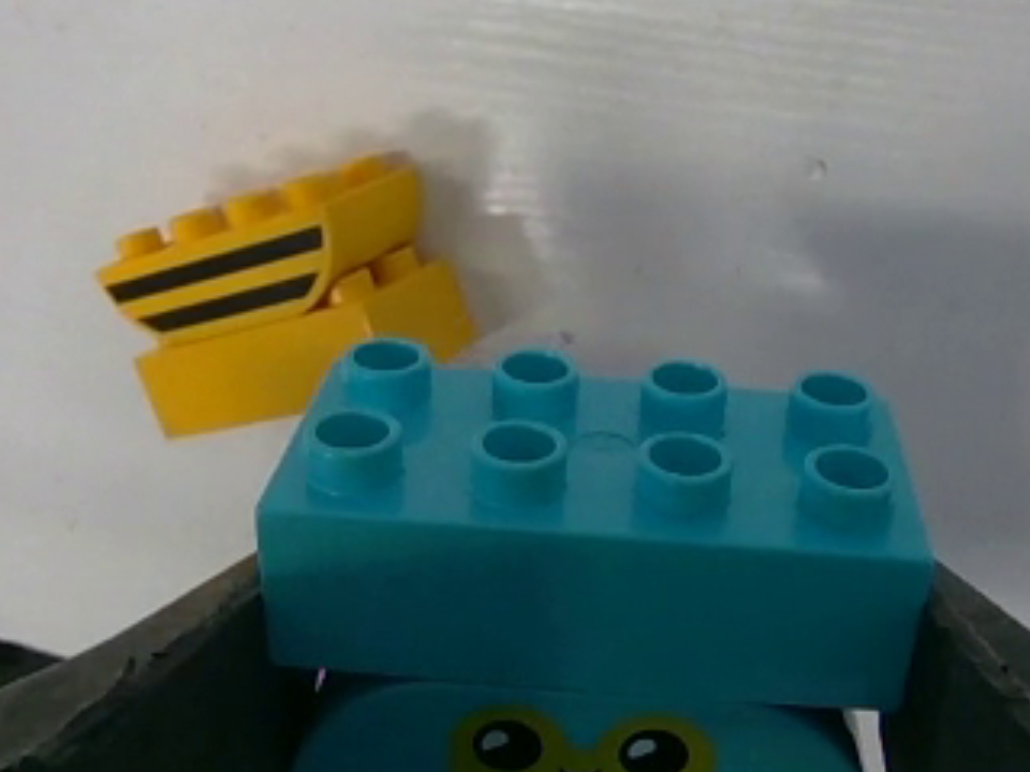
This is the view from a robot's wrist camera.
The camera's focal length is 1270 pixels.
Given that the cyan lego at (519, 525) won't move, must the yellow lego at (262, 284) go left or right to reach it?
right

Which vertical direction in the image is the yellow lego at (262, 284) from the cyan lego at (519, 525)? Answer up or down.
up

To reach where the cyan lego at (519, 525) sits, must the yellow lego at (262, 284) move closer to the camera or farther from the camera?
closer

